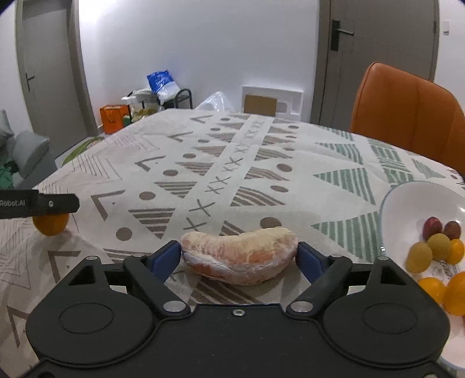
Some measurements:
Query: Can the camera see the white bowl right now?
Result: Yes
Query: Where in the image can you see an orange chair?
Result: <407, 110>
